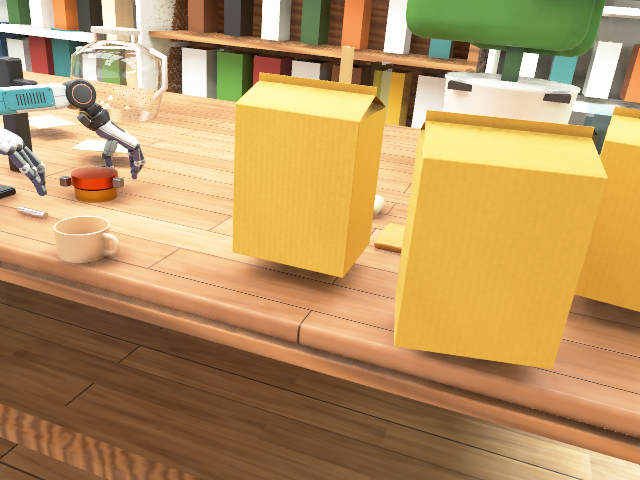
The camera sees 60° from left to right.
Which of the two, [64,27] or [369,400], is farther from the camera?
[64,27]

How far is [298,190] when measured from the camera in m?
0.943

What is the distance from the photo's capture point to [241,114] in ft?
3.060

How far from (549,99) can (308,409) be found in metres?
1.233

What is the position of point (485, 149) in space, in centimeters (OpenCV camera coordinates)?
(20.9, -11.4, 69.7)

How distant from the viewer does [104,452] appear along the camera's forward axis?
4.426 ft

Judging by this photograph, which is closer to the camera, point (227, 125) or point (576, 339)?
point (576, 339)

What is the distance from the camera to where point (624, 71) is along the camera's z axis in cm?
296.4

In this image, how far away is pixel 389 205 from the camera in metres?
1.506

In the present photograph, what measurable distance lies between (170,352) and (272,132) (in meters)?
1.430

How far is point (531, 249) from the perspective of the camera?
0.703 meters

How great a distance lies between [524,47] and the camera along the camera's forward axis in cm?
164.3

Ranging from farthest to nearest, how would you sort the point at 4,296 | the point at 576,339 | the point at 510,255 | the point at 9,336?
1. the point at 4,296
2. the point at 9,336
3. the point at 576,339
4. the point at 510,255

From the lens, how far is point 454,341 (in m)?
0.768

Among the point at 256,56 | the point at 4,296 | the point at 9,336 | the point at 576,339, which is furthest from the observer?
the point at 256,56

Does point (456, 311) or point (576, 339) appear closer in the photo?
point (456, 311)

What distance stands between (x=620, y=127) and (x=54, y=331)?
6.812 feet

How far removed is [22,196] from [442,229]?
3.581 ft

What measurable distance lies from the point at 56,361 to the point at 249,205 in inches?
55.66

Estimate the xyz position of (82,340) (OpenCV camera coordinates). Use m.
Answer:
(-0.922, 0.390, 2.144)

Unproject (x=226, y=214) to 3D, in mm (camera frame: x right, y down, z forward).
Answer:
(-227, -62, 1344)

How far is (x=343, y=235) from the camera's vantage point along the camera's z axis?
0.944 metres

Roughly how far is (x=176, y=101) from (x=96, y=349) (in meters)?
1.272
